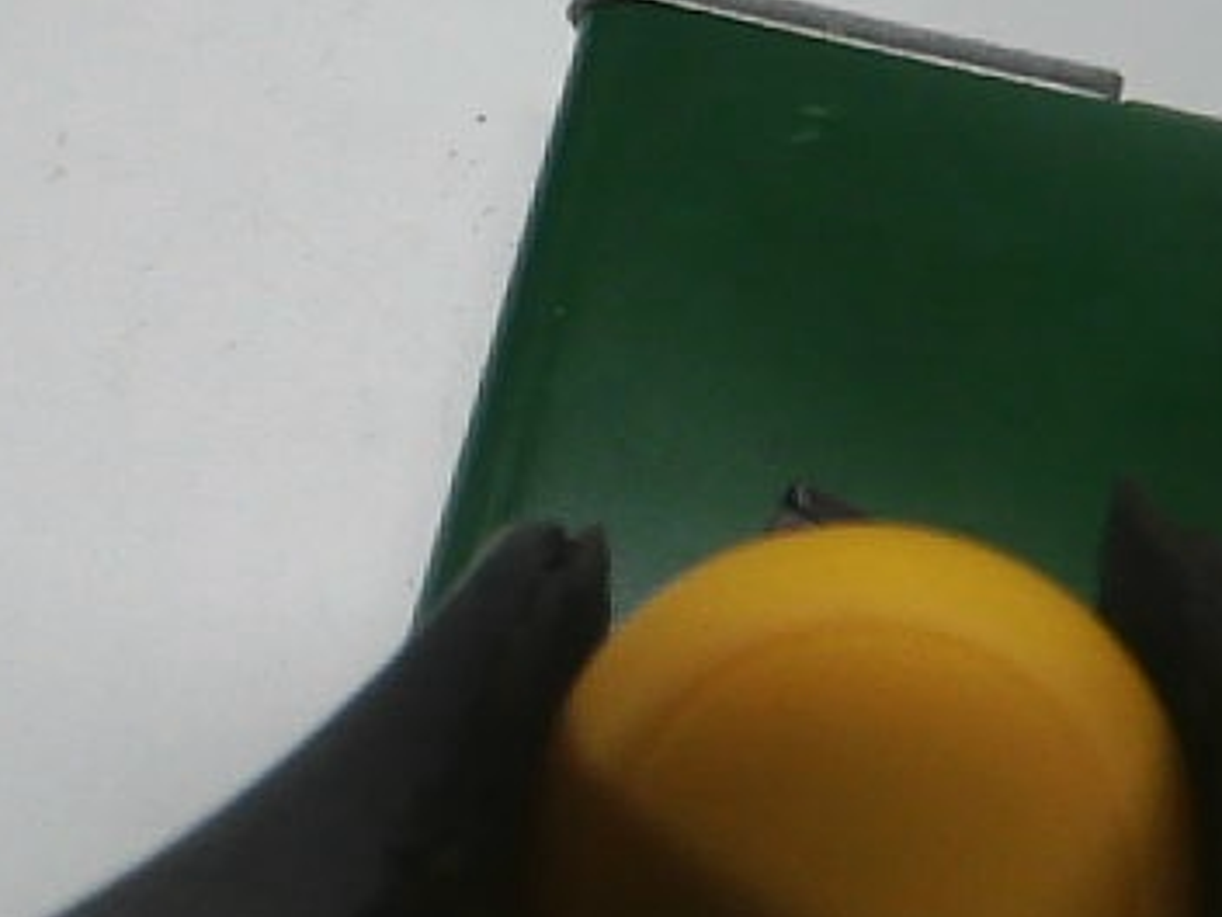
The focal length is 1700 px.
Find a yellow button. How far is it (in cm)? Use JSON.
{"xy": [866, 901], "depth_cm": 9.6}
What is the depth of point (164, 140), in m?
0.304
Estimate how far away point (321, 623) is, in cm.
28.0
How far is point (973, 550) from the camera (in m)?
0.109
